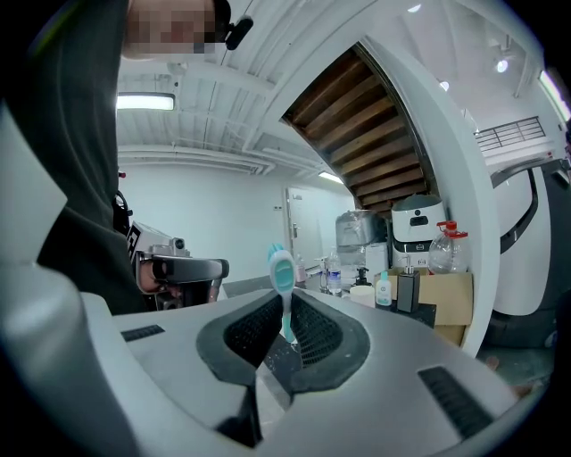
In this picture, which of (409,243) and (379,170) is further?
(379,170)

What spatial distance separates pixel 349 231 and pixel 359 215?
0.23 m

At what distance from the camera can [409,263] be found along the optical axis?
34.7 centimetres

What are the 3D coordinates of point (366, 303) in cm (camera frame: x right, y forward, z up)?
(24.9, 35.6, -24.4)

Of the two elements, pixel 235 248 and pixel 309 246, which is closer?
pixel 235 248

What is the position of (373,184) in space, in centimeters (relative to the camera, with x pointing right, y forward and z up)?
(144.7, 199.6, 69.6)

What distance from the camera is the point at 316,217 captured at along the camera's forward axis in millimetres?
3551

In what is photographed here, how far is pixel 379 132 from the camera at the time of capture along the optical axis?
1.27 m

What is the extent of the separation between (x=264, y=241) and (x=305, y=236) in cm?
107.6

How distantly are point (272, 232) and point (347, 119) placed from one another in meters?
2.36

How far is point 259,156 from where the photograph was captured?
7.888 ft

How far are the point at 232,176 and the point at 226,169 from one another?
0.19 m

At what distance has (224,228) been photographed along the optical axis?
2313 mm

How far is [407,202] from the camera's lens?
3.285 ft

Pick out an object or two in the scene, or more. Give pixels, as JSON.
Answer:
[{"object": "toothbrush", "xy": [283, 284]}]

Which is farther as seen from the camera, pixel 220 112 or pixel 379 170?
pixel 379 170

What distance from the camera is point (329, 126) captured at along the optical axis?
152.0cm

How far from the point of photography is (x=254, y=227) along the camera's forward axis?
263.5cm
